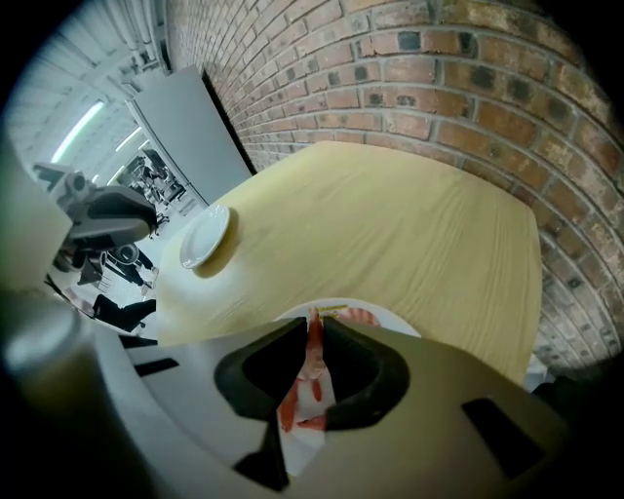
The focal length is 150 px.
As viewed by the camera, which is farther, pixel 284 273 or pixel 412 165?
pixel 412 165

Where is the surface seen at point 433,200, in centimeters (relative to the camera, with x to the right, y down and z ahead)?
(17.5, -6.4, 17.8)

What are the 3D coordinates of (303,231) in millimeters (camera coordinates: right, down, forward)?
(-15, -17, 201)

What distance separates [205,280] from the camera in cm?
19.1

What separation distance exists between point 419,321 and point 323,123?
557mm

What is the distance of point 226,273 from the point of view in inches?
7.42

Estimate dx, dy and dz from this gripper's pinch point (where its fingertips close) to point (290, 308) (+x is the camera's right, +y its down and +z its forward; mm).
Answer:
(-18, 12, 33)

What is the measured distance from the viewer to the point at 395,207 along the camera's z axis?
7.36 inches

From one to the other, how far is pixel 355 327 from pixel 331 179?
0.258 meters

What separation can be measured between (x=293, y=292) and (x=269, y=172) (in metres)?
0.359

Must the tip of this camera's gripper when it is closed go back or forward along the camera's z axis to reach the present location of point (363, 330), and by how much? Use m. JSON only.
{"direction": "back", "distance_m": 0.035}

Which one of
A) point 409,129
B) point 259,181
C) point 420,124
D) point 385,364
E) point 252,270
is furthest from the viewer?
point 259,181

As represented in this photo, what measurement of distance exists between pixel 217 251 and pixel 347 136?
457mm

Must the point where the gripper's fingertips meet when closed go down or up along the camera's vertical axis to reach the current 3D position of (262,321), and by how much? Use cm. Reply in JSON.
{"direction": "down", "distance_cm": 2.7}

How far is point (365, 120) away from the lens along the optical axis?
0.303 m

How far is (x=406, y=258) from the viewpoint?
140 millimetres

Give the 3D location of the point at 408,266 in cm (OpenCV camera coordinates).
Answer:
(9.5, 2.3, 13.4)

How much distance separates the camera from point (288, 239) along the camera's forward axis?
0.651ft

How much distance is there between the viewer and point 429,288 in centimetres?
11.5

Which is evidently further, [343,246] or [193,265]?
[193,265]

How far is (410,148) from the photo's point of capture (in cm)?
27.1

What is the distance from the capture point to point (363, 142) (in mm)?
359

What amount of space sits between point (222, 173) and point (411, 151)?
53.62 inches

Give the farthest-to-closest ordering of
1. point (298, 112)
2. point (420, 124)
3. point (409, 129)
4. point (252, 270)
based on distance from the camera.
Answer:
point (298, 112), point (409, 129), point (420, 124), point (252, 270)

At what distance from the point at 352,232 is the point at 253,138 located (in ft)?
3.594

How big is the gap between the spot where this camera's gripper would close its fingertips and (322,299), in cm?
2.3
